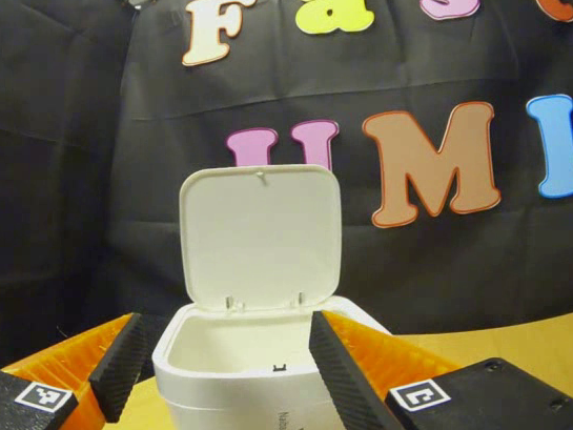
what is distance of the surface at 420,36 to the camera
Approx. 69.9 centimetres
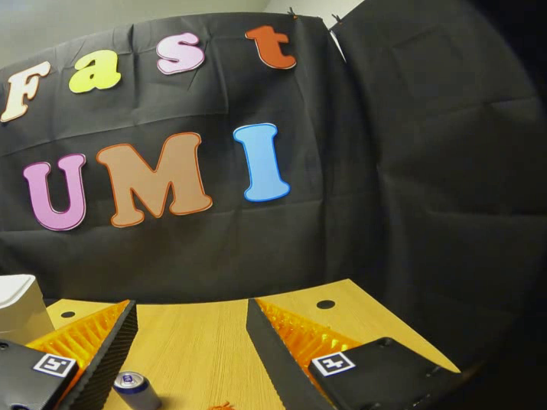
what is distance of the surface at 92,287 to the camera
Approx. 67.6 centimetres
